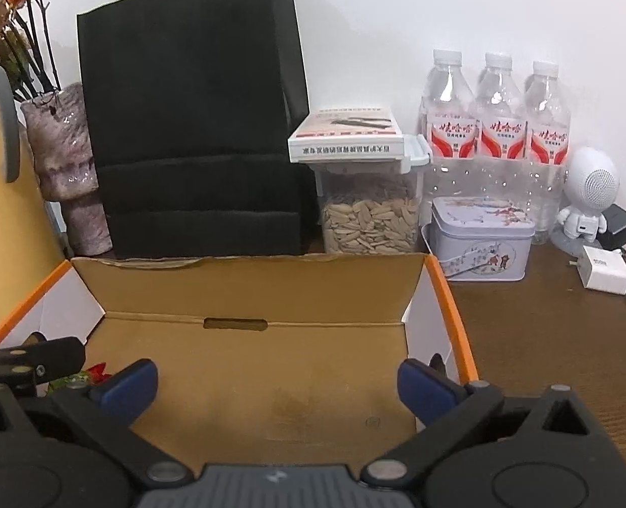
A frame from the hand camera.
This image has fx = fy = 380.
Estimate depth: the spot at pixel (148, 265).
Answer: 302 mm
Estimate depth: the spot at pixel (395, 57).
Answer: 393 mm
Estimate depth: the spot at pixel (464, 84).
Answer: 368 mm
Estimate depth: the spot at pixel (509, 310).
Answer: 319 mm
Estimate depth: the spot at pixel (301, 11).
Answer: 379 mm
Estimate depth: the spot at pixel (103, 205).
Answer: 420 mm
